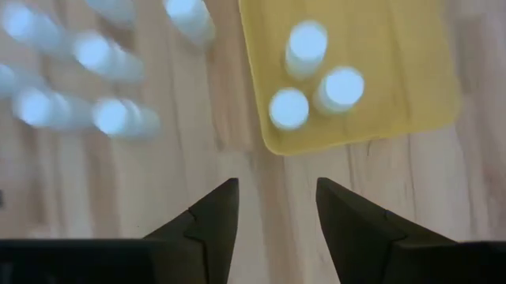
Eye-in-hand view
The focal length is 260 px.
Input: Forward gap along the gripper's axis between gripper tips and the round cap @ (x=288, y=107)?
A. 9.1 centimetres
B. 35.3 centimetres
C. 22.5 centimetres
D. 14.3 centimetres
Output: D
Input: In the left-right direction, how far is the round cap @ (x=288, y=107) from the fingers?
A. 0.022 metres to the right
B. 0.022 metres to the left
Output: A
